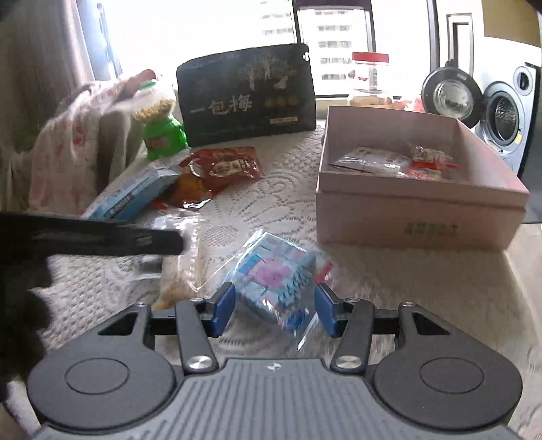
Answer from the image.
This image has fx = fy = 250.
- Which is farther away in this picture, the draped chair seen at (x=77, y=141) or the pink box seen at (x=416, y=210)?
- The draped chair, I'd say.
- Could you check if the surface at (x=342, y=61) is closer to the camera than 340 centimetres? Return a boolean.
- True
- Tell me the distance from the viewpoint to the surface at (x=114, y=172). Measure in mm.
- The depth is 422 millimetres.
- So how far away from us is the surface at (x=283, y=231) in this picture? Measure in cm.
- About 23.7 centimetres.
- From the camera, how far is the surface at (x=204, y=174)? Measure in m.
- It's about 0.314 metres away.
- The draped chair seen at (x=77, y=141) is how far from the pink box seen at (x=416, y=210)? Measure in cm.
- 59.9 centimetres or so.
